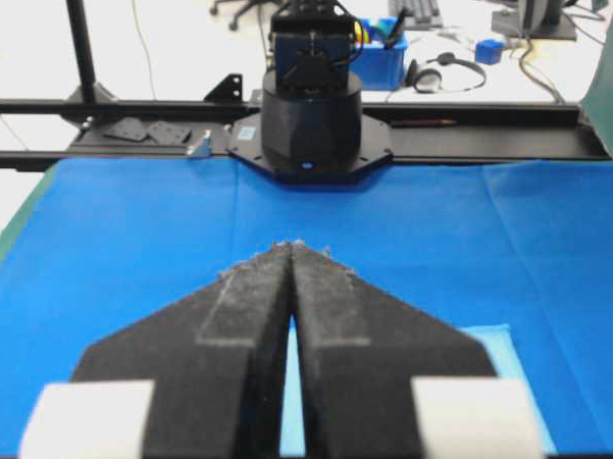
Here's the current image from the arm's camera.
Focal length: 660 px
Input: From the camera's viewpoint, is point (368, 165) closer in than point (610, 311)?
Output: nope
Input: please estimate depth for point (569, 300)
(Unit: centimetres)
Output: 52.7
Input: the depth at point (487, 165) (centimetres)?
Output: 72.3
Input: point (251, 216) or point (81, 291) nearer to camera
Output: point (81, 291)
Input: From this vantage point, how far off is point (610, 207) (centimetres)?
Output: 65.2
